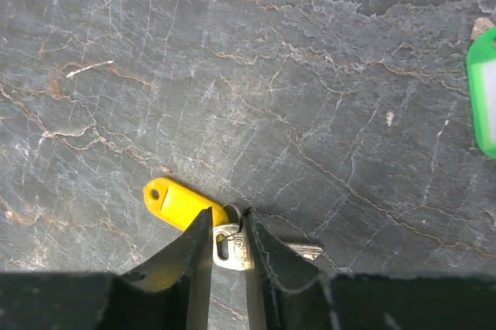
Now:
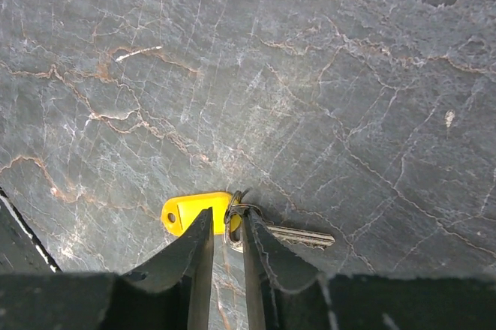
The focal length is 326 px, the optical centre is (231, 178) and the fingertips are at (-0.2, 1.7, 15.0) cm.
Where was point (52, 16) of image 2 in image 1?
out of view
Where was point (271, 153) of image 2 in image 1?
[230, 160]
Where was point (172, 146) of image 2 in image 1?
[132, 160]
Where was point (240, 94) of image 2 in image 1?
[195, 105]
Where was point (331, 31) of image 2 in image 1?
[277, 40]
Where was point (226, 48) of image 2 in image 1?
[179, 60]
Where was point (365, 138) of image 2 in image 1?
[317, 140]
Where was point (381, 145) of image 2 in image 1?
[332, 147]
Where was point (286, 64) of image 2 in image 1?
[237, 74]
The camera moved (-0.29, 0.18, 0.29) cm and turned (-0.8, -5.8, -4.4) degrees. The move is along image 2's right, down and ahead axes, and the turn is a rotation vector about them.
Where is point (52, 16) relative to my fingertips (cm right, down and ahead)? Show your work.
Match in image 1: out of view, so can't triangulate
Depth ≈ 21.0 cm
Right of the camera ≈ -11.7 cm
Down from the camera ≈ -10.6 cm
Offset = (right, down, depth) − fingertips = (-11.7, -10.6, 21.0) − (-0.2, 1.7, 15.0) = (-11.5, -12.3, 6.0) cm
Would the fingertips close on that exact spot? no
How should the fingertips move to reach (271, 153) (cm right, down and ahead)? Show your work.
Match in image 1: (230, 160)
Lens distortion: small
With the camera's turn undone = (230, 160) rotated by (0.8, 5.8, 4.4) degrees = (265, 157)
Disparity in x = 265 − 271 = -6 px, too small to triangulate
Depth ≈ 15.4 cm
Right of the camera = (x − centre x) × depth ÷ focal length = (271 − 231) × 15.4 ÷ 326 = 1.9 cm
Down from the camera = (y − centre y) × depth ÷ focal length = (153 − 178) × 15.4 ÷ 326 = -1.2 cm
Offset = (right, down, depth) − fingertips = (1.9, -1.2, 15.4) − (-0.2, 1.7, 15.0) = (2.1, -2.9, 0.4) cm
Would the fingertips close on that exact spot? no
